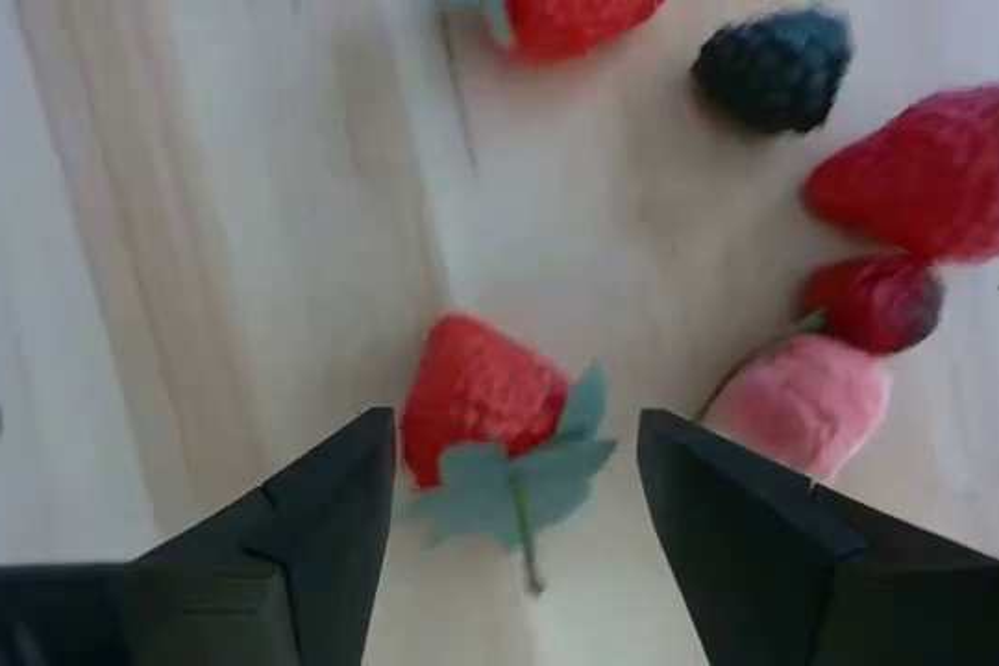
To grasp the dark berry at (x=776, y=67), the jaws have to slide right.
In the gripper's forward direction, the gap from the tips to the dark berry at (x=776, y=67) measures 2.9 centimetres.
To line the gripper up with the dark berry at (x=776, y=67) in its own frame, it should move 4.6 centimetres to the right and 6.3 centimetres up.
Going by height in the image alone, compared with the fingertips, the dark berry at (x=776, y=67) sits higher.
